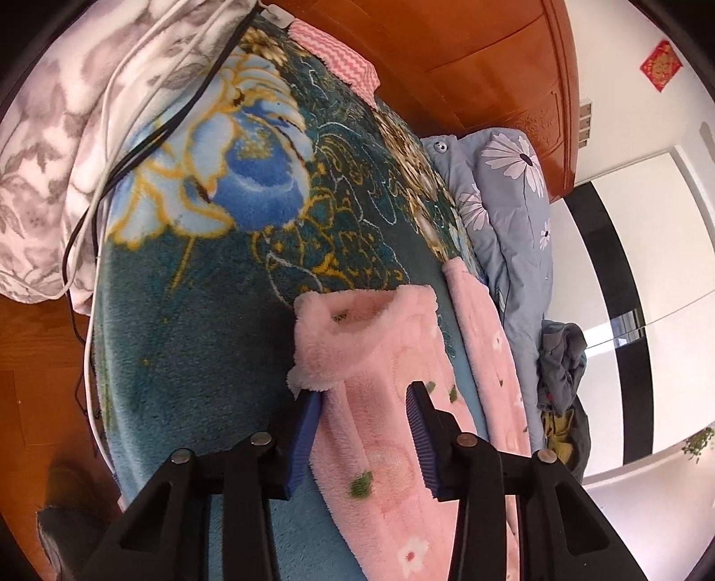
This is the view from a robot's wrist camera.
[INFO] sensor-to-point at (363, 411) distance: 125 millimetres
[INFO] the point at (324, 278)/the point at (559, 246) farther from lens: The point at (559, 246)
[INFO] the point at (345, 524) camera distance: 95 millimetres
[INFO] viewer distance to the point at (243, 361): 104 millimetres
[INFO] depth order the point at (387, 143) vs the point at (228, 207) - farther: The point at (387, 143)
